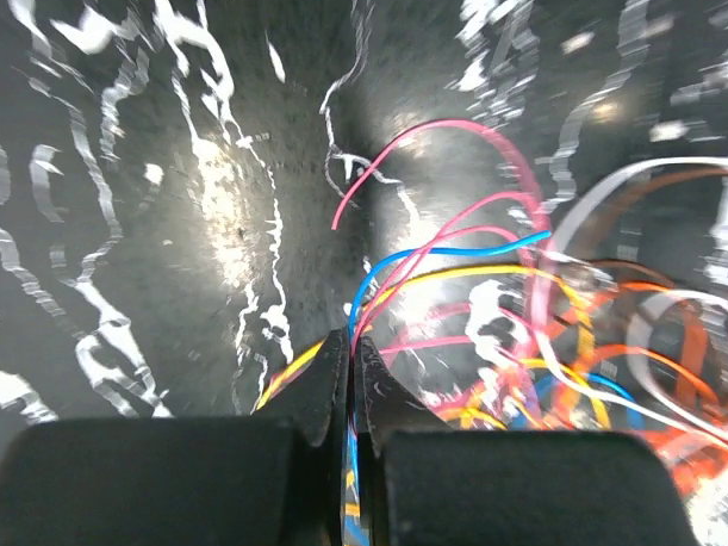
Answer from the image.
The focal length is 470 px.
- pixel x=150, y=216 camera range (cm): 17.4
- 3D dist pixel x=173, y=283 to pixel x=425, y=301 (cm): 10.2
- pixel x=409, y=63 distance from viewpoint (cm): 15.9
- pixel x=294, y=111 observed depth (cm): 16.3
- pixel x=425, y=301 vs pixel x=493, y=495 nearer camera: pixel x=493, y=495
- sensor-to-pixel x=86, y=386 distance (cm): 20.0
